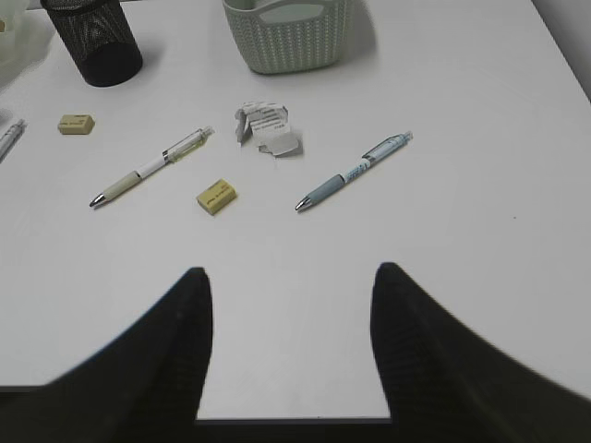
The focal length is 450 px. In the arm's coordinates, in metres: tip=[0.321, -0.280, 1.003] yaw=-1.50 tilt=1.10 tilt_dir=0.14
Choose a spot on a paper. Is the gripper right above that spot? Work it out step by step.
Paper: pixel (266, 127)
Where the gripper would land: below the picture
Gap right in the picture ≈ -0.047 m
Gap up in the picture ≈ 0.285 m
Picture right, in the arm's axes = (cos(yaw), sin(yaw)) = (cos(-1.50), sin(-1.50)) = (0.071, -0.997)
Picture up, in the arm's axes = (-sin(yaw), cos(yaw)) = (0.997, 0.071)
Move = gap right × picture right + gap up × picture up = -0.047 × (0.071, -0.997) + 0.285 × (0.997, 0.071) = (0.281, 0.067) m
Target = tip + move = (0.321, -0.280) + (0.281, 0.067) = (0.602, -0.213) m
Distance to move = √(0.281² + 0.067²) = 0.289 m
Lined up (within 0.02 m)? 0.289 ≥ 0.02, so no
